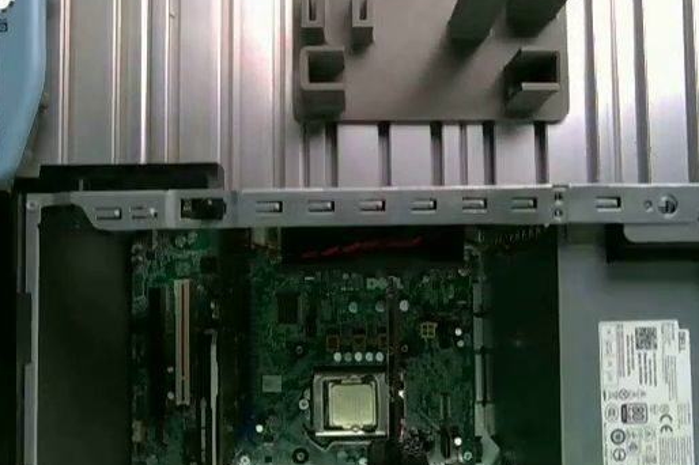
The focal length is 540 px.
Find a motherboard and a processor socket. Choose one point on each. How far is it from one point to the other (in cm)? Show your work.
Motherboard: pixel (356, 359), depth ≈ 37.9 cm
Processor socket: pixel (351, 400), depth ≈ 38.0 cm
Difference across the image ≈ 2.9 cm
Depth difference = 38.0 - 37.9 = 0.1 cm
Total distance = √(difference across the image² + depth difference²) = √(2.9² + 0.1²) = 2.9 cm
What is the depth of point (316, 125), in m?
0.41
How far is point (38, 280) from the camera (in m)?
0.24
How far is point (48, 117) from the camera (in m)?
0.40
